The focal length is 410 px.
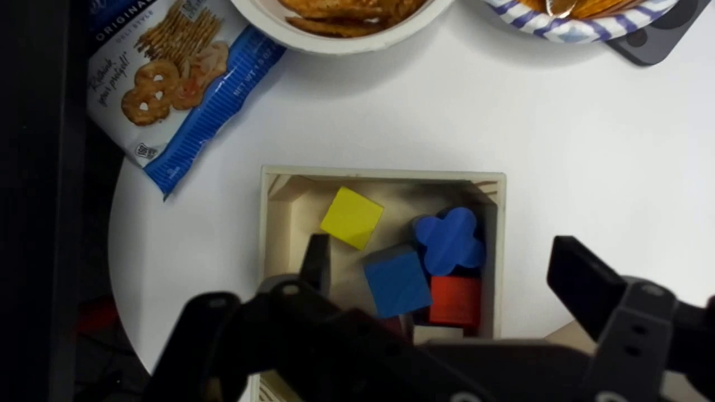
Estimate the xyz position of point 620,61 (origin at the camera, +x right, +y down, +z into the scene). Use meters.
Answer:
(0.173, -0.094, 0.272)

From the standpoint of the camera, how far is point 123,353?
105.6cm

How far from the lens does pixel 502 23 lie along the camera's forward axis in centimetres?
27.6

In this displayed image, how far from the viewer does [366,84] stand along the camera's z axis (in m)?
0.281

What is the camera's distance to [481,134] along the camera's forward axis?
276mm

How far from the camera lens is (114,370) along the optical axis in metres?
1.058

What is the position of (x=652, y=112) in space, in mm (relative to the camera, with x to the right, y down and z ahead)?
(193, -60, 270)

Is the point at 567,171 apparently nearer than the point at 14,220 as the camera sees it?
No

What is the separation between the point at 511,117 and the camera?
0.275 m

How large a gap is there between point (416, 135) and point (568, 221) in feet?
0.380

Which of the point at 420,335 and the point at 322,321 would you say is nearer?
the point at 322,321

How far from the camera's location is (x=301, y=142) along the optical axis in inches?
11.13

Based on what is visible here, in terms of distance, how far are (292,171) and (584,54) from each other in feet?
0.686

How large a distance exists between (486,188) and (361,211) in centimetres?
7.4

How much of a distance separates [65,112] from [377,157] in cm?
17.5

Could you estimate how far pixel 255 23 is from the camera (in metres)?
0.228

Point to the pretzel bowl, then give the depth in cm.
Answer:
(340, 46), 22.2 cm

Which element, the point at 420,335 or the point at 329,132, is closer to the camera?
the point at 420,335
